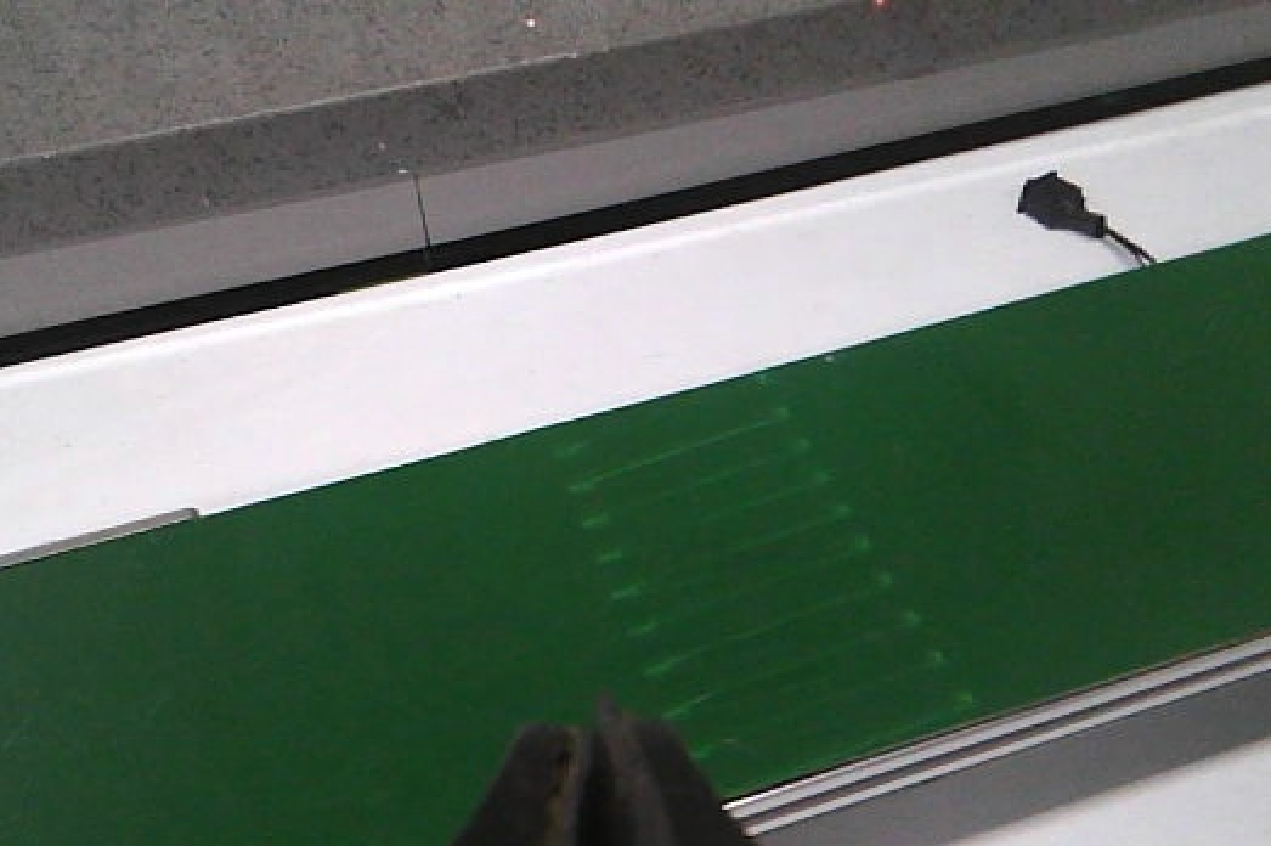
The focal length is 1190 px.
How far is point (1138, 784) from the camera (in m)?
0.379
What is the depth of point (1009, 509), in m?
0.365
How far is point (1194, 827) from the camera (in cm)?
36.9
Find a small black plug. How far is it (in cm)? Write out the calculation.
Location: (1051, 200)
Edge pixels: (1024, 185), (1108, 230)
Span in pixels = sqrt((1108 - 1024)^2 + (230 - 185)^2) = 95 px
Actual span ≈ 4.3 cm
Depth = focal length * actual span / span in pixels = 1190 * 4.3 / 95 = 53.9 cm
